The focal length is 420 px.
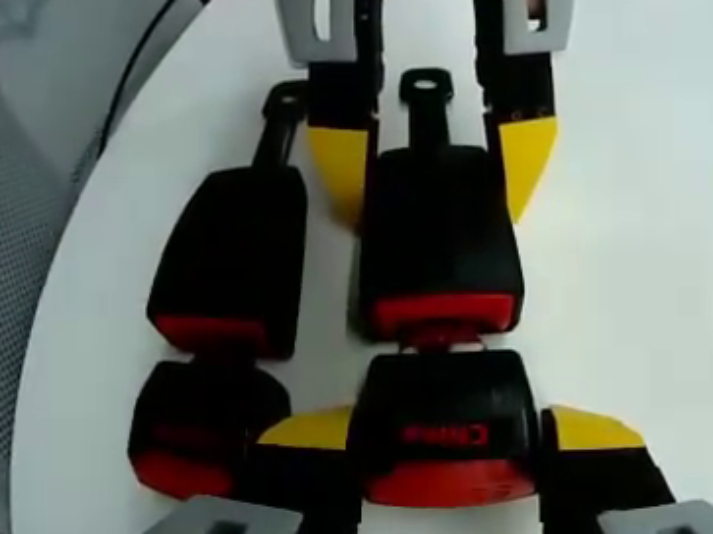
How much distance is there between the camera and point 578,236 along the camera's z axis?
0.514 feet

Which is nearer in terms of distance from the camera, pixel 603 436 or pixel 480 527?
pixel 603 436

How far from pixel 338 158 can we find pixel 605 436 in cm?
12.4

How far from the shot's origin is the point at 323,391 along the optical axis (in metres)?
0.145

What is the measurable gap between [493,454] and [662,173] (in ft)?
0.538

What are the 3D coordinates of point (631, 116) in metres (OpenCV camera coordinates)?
(0.152, -0.081, 0.184)

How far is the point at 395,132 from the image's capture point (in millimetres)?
201

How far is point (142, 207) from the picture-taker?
20.5 centimetres

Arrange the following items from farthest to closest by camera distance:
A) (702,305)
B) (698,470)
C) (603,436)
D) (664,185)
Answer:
(664,185) → (702,305) → (698,470) → (603,436)

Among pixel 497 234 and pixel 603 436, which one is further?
pixel 497 234

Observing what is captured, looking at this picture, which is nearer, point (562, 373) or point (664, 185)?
point (562, 373)

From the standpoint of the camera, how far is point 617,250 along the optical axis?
150mm

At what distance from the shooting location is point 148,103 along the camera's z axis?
0.255 meters

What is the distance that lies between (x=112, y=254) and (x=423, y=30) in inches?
9.38

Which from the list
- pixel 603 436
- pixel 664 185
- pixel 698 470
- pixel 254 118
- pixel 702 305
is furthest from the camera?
pixel 254 118

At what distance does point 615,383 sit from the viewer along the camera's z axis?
0.412 ft

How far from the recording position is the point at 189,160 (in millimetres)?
216

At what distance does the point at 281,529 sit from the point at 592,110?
0.232 meters

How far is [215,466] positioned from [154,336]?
0.260 feet

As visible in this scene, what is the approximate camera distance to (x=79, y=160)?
0.250 m

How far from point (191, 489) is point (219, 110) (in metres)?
0.206

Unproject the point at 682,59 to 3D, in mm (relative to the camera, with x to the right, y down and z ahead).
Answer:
(232, -146, 205)

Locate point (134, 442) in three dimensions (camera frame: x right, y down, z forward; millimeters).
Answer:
(-74, 58, 113)
